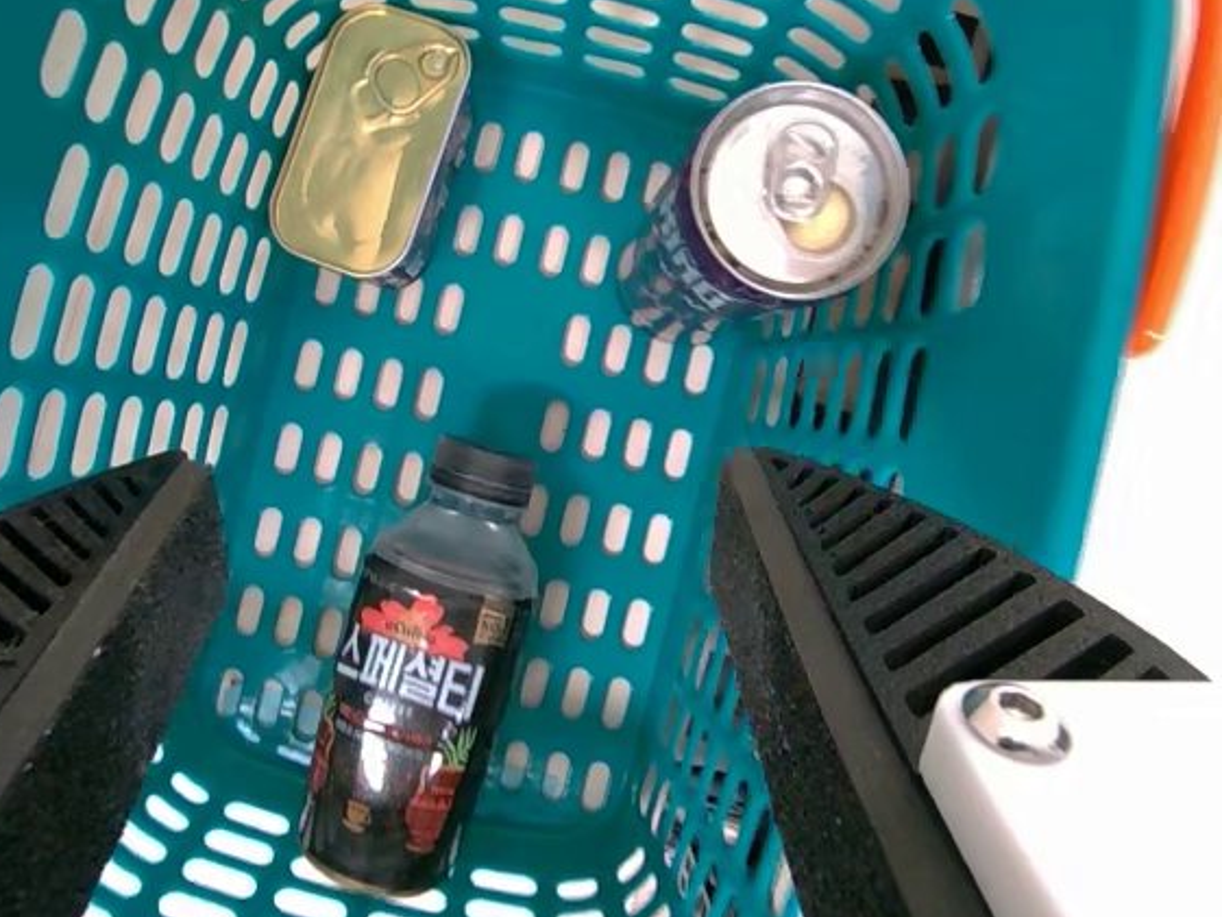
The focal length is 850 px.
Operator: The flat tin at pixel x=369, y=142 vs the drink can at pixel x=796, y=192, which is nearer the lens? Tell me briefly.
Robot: The drink can, by the look of it.
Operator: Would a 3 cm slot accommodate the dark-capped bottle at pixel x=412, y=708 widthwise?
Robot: no
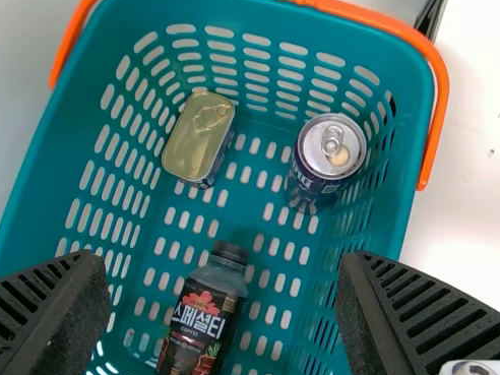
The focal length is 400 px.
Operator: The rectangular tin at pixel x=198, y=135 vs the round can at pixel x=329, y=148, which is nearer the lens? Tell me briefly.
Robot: The round can, by the look of it.
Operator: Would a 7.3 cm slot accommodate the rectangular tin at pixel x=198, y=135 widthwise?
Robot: yes
